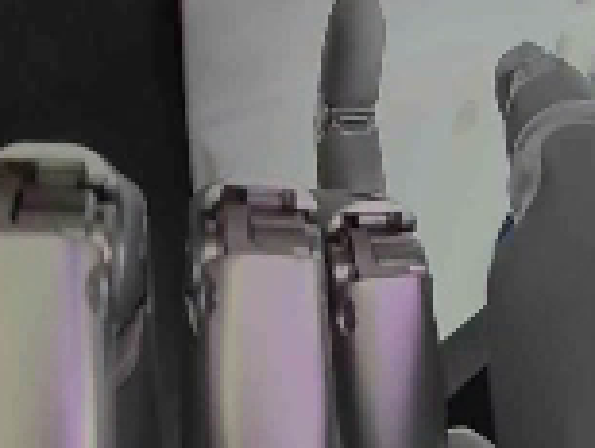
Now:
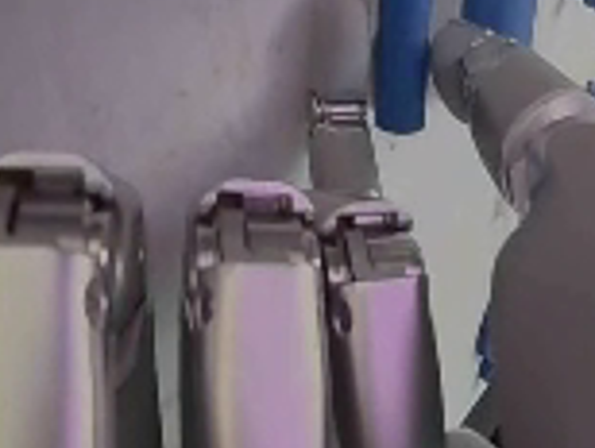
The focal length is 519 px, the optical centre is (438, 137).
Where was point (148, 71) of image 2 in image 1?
out of view
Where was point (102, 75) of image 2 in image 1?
out of view
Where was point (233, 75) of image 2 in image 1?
out of view
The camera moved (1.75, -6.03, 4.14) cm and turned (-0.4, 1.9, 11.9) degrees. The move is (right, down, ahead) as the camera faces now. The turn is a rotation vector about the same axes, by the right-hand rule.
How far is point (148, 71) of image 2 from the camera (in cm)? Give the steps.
Same point in image 1: out of view, so can't triangulate
Depth by eye ≈ 10.0 cm
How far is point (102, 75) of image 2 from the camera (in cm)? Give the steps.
Same point in image 1: out of view, so can't triangulate
Depth by eye ≈ 9.1 cm
